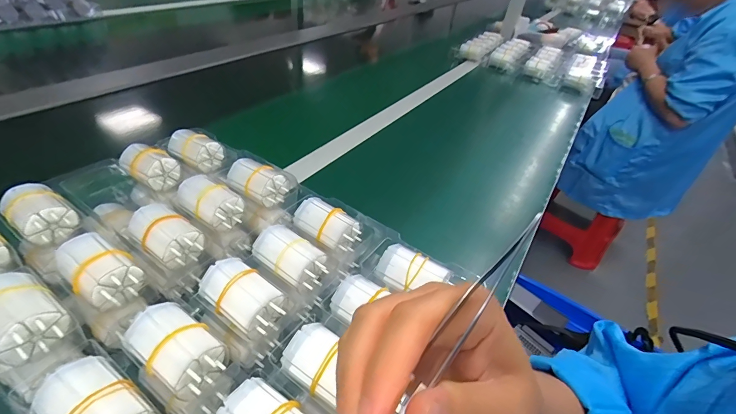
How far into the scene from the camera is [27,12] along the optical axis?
0.830m

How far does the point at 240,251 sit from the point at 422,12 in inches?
103.52

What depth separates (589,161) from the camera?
129.0cm

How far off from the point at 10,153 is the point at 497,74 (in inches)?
59.98

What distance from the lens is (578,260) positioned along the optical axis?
56.97 inches

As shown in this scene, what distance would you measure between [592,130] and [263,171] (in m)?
1.305

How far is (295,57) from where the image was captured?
5.091ft

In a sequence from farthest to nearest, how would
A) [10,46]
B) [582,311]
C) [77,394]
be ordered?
[10,46], [582,311], [77,394]

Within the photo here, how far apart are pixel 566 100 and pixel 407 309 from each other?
0.976 metres

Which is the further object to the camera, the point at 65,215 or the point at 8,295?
the point at 65,215

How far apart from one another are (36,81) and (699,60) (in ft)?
6.243

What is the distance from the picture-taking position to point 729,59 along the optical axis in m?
1.094

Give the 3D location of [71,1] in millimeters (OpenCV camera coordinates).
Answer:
(-735, -510, 889)

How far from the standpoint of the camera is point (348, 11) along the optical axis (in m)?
1.811

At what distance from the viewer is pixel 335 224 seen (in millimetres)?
323

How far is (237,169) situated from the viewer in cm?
37.5

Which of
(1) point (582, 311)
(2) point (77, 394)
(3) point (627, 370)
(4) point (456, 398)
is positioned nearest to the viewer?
(4) point (456, 398)

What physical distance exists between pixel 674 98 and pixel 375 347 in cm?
146.3

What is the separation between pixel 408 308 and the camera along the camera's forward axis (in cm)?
14.0

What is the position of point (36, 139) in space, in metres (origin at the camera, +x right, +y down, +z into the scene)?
(-1.109, -0.227, 1.199)

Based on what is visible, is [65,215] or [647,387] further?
[65,215]

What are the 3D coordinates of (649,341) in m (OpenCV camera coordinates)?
(0.491, 0.235, 0.625)
